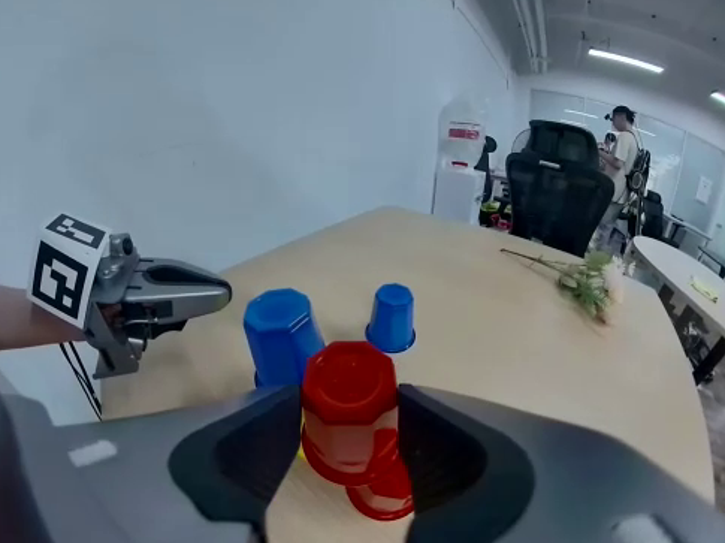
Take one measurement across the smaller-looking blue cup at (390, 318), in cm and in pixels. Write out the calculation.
Physical size ~ 5.7 cm
Edges: (369, 318), (413, 318)
Size in the image = 413 - 369 = 44 px
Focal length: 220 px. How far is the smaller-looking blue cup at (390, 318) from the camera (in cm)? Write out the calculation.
Distance from the camera = focal length * physical size / size in the image = 220 * 5.7 / 44 = 28.5 cm
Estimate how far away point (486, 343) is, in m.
0.30
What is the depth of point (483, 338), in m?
0.30
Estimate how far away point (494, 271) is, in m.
0.46
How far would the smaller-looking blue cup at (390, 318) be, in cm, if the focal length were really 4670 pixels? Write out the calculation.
Distance from the camera = focal length * physical size / size in the image = 4670 * 5.7 / 44 = 605.0 cm
